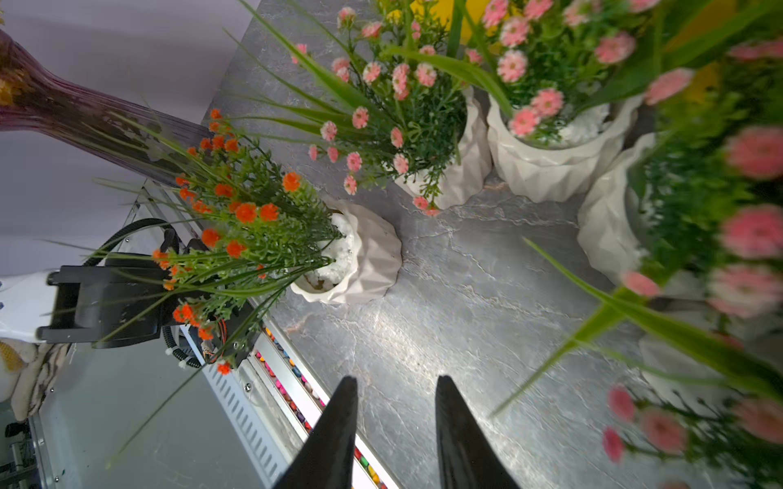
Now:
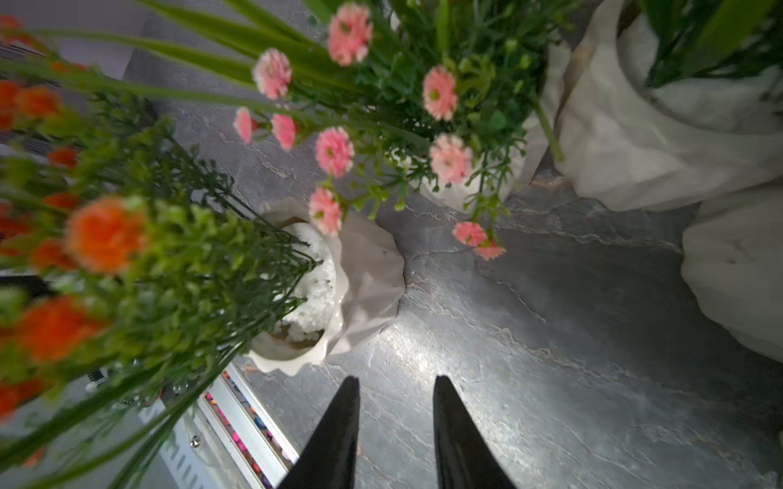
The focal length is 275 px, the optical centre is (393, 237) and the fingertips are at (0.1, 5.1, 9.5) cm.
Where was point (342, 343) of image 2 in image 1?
[357, 284]
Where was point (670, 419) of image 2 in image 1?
[574, 338]
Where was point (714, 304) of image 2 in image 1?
[597, 258]
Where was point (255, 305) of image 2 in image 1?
[303, 252]
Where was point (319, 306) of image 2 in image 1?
[343, 264]
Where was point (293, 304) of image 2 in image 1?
[327, 261]
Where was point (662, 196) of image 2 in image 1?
[545, 188]
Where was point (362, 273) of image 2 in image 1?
[371, 241]
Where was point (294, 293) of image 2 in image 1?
[328, 253]
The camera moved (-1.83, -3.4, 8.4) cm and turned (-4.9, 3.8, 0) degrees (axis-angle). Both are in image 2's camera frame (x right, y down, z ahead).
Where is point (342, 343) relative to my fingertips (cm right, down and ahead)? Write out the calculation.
Same point in image 1: (357, 284)
Lens distortion: small
With the camera's turn undone = (357, 284) rotated by (4.9, -3.8, 0) degrees = (339, 260)
Parallax in y = 260 - 343 = -83 px
Pixels from centre = 260 - 237 = 23 px
Depth = (focal length · move down - pixels from centre · move ahead) / parallax = (275 · (-3.4) - 23 · 8.4) / (-83) = (-935 - 193.2) / (-83) = -1128.2 / (-83) = 13.6 cm
Right of the camera ≈ -2.5 cm
Down from the camera ≈ 4.9 cm
Offset = (right, down, depth) - fingertips = (-2.5, 4.9, 13.6) - (0.1, 5.1, 9.5) = (-2.6, -0.2, 4.1) cm
Is that point where the fingertips would close? no
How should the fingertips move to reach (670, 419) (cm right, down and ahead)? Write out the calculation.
Same point in image 1: (574, 338)
Lens distortion: small
With the camera's turn undone = (574, 338) rotated by (4.9, -3.8, 0) degrees = (545, 309)
Parallax in x = 545 - 670 = -125 px
Pixels from centre = 545 - 393 = 152 px
Depth = (focal length · move right - pixels from centre · move ahead) / parallax = (275 · (-1.83) - 152 · 8.4) / (-125) = (-503.25 - 1276.8) / (-125) = -1780.05 / (-125) = 14.2 cm
Right of the camera ≈ 14.3 cm
Down from the camera ≈ 8.8 cm
Offset = (right, down, depth) - fingertips = (14.3, 8.8, 14.2) - (0.1, 5.1, 9.5) = (14.2, 3.7, 4.7) cm
Is that point where the fingertips would close? no
